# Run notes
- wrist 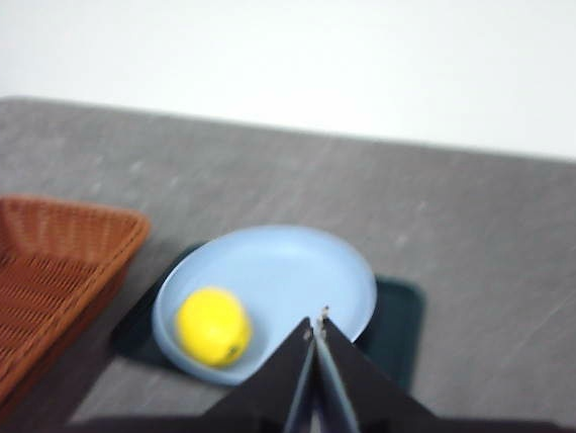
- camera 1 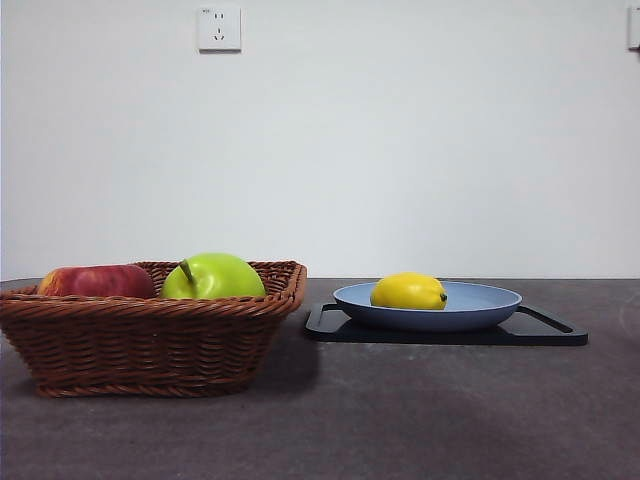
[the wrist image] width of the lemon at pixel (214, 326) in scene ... 7cm.
